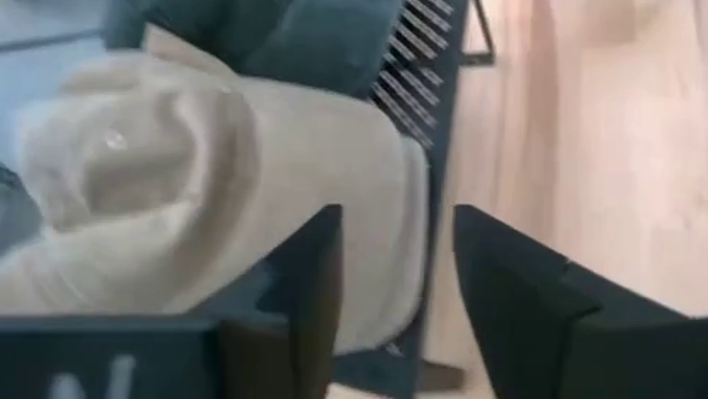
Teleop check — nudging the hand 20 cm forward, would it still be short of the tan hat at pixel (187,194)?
Nope
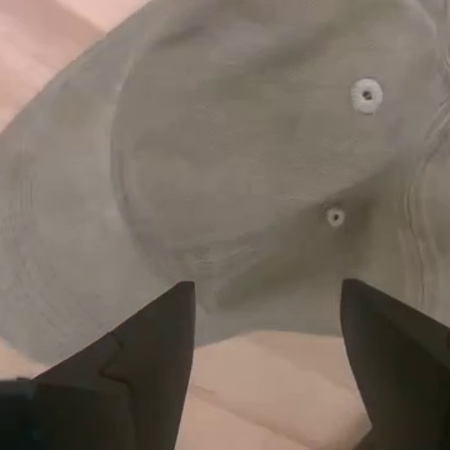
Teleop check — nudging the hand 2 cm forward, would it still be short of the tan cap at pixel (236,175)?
Yep
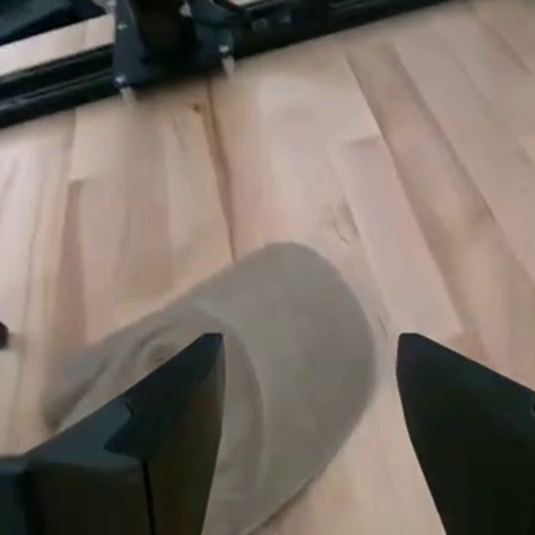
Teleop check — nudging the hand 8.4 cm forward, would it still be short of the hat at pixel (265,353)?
Yep
